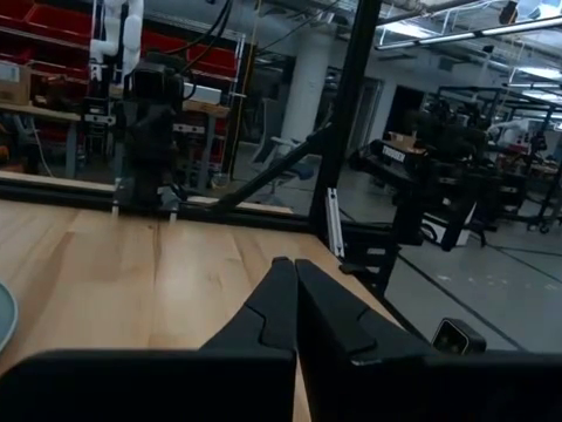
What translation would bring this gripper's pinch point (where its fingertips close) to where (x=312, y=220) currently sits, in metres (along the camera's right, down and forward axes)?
(0.062, 0.002, 0.738)

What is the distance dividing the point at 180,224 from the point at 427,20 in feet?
17.711

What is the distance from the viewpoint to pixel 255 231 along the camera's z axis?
76.6 centimetres

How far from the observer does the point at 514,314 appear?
2.728 m

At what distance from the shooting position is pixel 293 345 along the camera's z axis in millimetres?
61

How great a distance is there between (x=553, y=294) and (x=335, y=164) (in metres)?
3.437

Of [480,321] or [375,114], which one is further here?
[375,114]

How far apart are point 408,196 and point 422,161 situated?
0.086 m

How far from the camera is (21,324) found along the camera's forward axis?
340 mm

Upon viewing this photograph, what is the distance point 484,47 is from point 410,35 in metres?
0.938

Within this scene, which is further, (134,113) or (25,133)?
(25,133)

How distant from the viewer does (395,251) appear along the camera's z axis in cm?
92.3

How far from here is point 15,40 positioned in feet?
10.346

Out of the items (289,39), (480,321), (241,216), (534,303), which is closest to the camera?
(241,216)

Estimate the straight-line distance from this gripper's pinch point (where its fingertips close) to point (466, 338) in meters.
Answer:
0.401

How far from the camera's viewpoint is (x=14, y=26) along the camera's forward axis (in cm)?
312.8

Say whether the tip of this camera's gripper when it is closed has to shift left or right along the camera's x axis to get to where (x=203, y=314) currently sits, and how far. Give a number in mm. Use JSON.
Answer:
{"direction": "left", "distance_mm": 95}

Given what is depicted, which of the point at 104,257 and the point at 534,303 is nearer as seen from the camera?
the point at 104,257

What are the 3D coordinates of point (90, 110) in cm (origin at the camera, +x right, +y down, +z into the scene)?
(-29.8, -15.7, 57.9)

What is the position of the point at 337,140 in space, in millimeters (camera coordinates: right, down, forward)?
(118, -148, 800)

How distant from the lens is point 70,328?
1.146 feet

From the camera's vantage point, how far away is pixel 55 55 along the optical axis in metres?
3.268

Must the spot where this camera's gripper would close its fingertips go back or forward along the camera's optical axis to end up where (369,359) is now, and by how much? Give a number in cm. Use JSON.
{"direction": "back", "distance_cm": 5.4}

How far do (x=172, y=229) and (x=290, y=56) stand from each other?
15.456 ft

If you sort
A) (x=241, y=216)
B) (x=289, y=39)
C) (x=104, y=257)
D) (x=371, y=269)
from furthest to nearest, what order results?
(x=289, y=39) → (x=371, y=269) → (x=241, y=216) → (x=104, y=257)

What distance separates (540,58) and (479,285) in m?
3.559

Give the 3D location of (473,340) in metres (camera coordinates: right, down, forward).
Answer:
(0.215, 0.145, 0.429)
